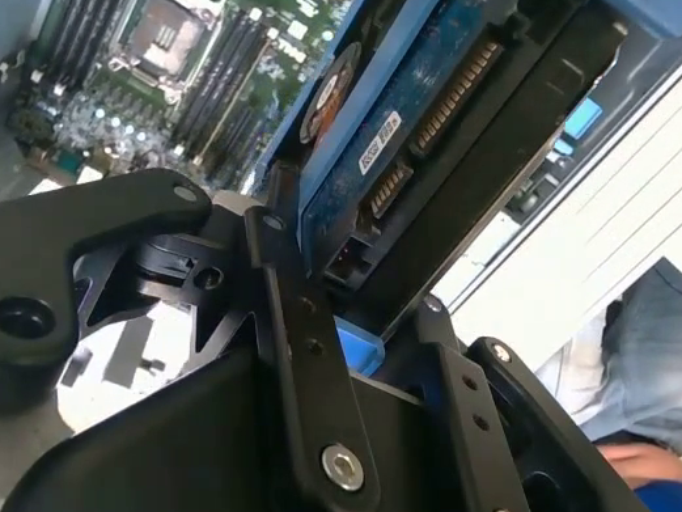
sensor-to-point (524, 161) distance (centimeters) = 10
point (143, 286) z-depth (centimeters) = 10
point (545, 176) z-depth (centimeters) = 40
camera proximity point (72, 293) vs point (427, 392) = point (72, 293)
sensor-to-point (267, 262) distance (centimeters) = 10
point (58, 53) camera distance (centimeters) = 44
